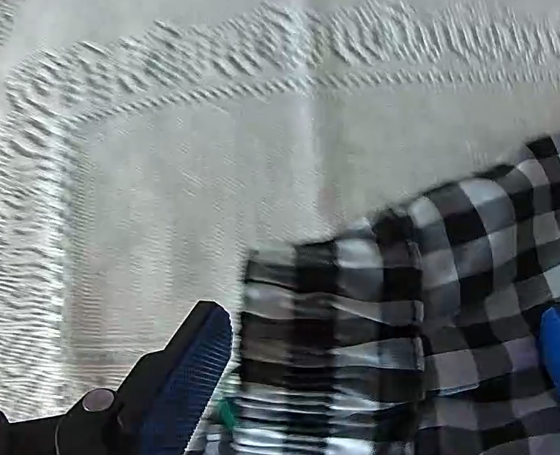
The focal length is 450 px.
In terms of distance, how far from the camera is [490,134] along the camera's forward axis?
0.17 metres

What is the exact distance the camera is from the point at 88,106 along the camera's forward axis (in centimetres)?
19.2

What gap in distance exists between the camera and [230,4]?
0.19 meters

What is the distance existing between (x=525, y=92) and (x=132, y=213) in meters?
0.18

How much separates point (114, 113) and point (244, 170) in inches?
2.66

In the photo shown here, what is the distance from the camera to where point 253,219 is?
174 mm

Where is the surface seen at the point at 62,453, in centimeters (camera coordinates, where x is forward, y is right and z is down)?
(6.7, -4.1, 4.0)

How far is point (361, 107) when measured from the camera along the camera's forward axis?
178mm

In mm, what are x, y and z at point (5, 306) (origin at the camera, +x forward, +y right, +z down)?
(180, -129, 39)

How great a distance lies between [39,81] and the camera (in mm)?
198

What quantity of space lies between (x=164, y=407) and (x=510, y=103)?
0.17 m

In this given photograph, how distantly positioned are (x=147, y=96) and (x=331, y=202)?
9.4 cm

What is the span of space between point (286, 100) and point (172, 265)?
0.08 metres

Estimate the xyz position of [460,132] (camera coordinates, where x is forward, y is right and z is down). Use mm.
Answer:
(171, 73, -38)

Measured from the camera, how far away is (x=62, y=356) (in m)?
0.17

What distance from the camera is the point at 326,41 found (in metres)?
0.18

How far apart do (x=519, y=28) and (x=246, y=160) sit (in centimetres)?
14.2

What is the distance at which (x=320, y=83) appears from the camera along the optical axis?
0.18 metres
